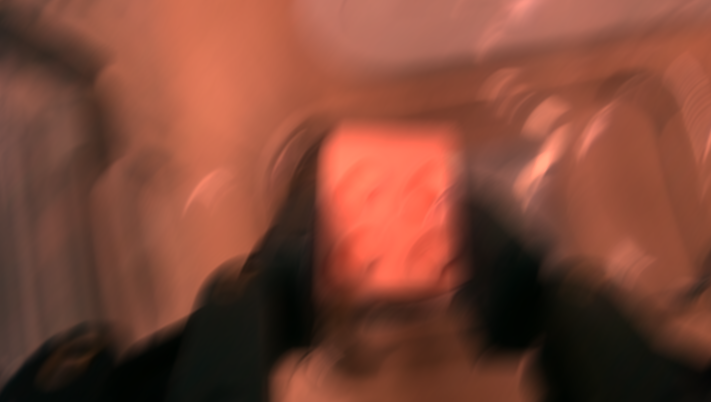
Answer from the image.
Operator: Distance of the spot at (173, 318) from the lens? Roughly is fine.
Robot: ~18 cm
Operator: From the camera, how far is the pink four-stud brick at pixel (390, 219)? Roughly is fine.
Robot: ~10 cm
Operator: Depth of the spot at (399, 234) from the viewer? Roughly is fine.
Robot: ~10 cm
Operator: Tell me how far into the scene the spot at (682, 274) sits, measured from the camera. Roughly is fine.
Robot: ~18 cm
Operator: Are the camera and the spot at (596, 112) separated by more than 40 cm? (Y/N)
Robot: N
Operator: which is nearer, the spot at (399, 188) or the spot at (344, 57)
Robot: The spot at (399, 188)
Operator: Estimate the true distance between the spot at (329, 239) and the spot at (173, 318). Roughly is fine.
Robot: ~12 cm
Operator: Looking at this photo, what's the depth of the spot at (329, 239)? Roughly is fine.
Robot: ~10 cm
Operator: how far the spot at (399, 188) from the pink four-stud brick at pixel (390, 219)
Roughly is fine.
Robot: ~1 cm
